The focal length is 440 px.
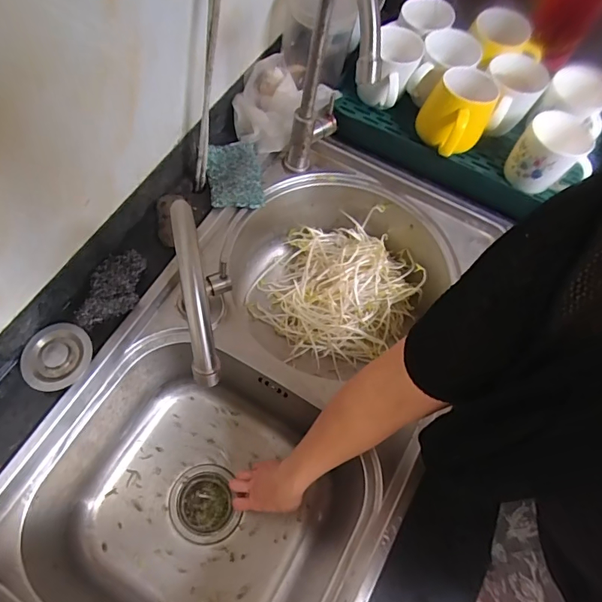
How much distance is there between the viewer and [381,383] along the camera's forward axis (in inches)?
16.40

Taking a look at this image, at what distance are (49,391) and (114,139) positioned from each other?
29.8cm

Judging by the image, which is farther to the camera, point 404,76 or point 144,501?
point 404,76

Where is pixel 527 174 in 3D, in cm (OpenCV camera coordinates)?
(30.6, -17.1, 65.5)

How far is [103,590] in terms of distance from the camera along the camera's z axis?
52.2 centimetres

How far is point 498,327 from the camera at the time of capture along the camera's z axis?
29.2 cm

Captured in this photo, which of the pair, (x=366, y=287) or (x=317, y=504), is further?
(x=366, y=287)

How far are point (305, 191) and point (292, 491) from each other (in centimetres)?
43.7

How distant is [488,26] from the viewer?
711 mm

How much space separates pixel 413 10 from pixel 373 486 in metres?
0.694

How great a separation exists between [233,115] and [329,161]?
166 millimetres

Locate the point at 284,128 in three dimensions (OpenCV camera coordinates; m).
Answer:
(-0.027, -0.254, 0.666)

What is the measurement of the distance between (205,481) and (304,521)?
6.21 inches

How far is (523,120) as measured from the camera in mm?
712

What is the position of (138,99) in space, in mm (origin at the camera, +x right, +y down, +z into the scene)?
(-186, -228, 492)

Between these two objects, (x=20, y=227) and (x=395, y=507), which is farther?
(x=395, y=507)

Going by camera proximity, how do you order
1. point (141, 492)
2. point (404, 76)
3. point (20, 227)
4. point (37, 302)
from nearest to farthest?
point (20, 227) → point (37, 302) → point (141, 492) → point (404, 76)

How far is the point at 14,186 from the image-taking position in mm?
379

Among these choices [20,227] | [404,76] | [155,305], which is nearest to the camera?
[20,227]

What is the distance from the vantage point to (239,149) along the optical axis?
67.3 cm

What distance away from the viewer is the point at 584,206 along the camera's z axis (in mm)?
235

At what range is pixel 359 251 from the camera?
2.399 feet
